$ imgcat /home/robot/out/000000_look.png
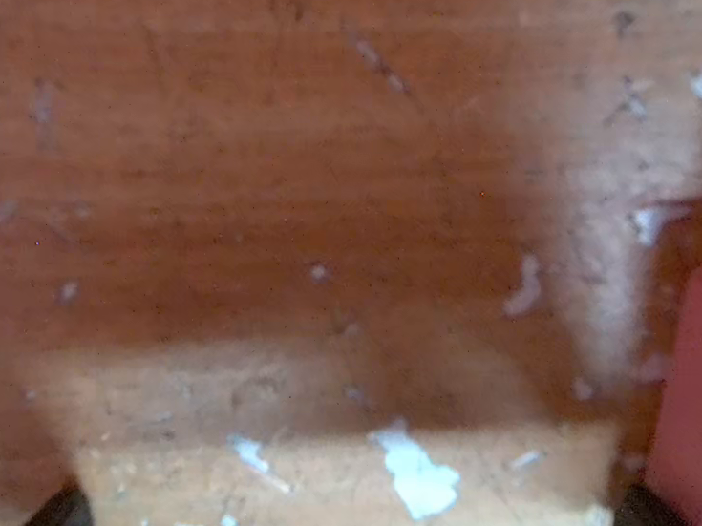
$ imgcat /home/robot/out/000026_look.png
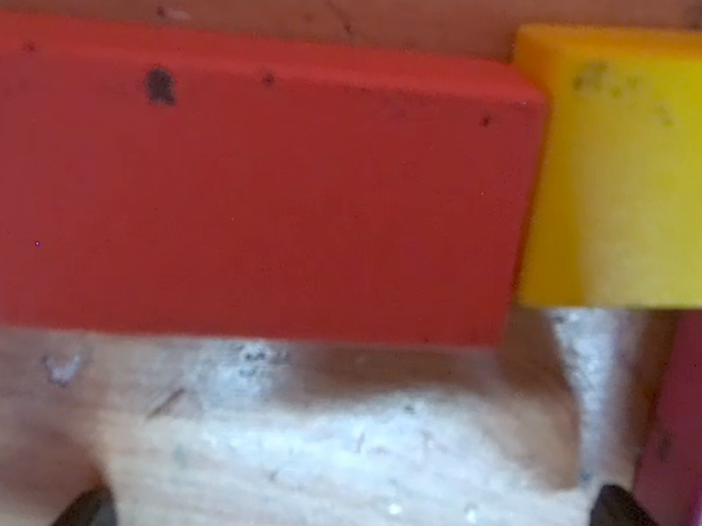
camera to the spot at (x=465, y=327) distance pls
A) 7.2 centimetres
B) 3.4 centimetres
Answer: A
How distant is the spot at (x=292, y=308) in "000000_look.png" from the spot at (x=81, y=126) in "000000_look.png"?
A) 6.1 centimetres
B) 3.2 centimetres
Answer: B
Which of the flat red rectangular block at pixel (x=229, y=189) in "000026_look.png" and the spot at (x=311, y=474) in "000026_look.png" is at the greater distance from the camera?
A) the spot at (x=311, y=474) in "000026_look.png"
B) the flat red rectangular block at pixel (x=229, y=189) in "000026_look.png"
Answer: A
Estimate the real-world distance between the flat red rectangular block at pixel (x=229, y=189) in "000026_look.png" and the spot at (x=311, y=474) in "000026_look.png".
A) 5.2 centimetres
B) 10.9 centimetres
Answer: A
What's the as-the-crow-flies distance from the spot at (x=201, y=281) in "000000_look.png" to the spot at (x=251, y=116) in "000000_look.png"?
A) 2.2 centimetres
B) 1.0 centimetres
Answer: A
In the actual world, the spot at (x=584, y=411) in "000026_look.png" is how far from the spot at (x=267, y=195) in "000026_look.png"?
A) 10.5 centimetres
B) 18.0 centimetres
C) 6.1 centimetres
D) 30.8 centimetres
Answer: C
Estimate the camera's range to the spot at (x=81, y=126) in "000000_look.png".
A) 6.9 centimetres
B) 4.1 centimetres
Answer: A
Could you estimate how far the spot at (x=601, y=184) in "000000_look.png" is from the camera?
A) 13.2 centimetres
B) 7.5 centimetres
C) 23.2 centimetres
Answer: B
